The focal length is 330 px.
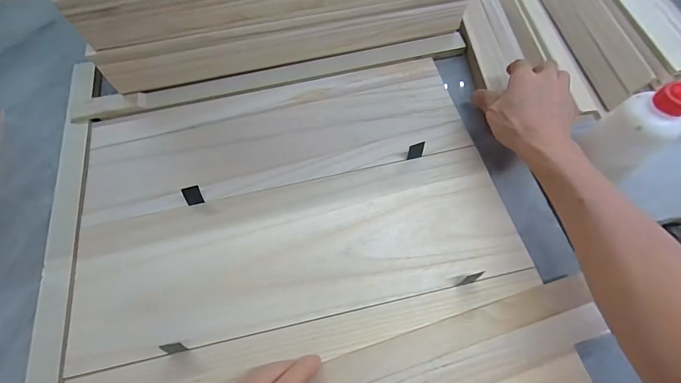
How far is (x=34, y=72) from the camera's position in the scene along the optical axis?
48.4 cm

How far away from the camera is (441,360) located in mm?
306

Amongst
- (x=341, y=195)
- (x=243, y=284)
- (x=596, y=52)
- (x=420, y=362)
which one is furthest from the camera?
(x=596, y=52)

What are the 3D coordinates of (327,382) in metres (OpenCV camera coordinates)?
(-0.012, 0.171, 0.296)

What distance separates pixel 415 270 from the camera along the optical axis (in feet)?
1.15

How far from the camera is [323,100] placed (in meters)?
0.44

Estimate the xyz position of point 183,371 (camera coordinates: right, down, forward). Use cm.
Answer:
(-14.8, 17.0, 30.8)

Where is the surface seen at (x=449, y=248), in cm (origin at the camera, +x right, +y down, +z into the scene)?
(11.7, 6.2, 36.1)

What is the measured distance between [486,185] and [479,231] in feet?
0.18

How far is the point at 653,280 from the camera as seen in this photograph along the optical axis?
8.98 inches

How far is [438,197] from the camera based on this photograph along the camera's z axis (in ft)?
1.27

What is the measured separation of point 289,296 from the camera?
33.8cm

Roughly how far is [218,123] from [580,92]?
45.9 cm

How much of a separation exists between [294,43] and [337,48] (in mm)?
60

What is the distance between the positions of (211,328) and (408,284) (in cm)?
20.2

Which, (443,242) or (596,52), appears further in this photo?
(596,52)

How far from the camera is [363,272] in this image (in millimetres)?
349

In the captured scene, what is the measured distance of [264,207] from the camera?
37.3cm

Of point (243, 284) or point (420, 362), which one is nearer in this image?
point (420, 362)

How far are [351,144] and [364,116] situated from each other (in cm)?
4.6

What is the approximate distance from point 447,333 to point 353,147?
0.756 feet

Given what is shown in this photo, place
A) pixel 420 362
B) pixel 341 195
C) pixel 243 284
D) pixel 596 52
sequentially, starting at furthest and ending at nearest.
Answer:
1. pixel 596 52
2. pixel 341 195
3. pixel 243 284
4. pixel 420 362

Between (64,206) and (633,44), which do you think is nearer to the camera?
(64,206)
